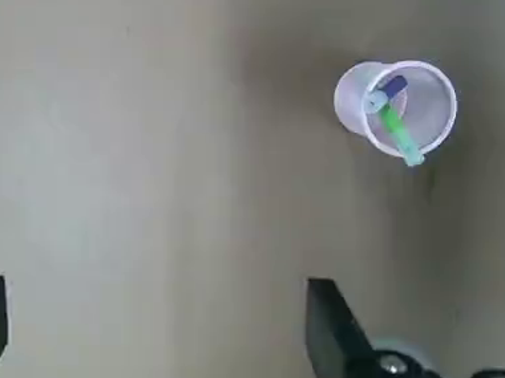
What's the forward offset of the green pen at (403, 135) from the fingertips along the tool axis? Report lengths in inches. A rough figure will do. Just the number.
13

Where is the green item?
The green item is in the white cup, with one end sticking out over the rim.

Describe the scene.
A camera looks down on a plain, greyish-beige surface that is mostly empty. A white container holding a couple of colourful items stands toward the upper right. Dark parts of a gripper show along the bottom and left edges.

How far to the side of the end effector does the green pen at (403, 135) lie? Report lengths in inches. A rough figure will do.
right by 8

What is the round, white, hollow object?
Cup

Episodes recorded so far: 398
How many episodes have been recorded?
398 episodes

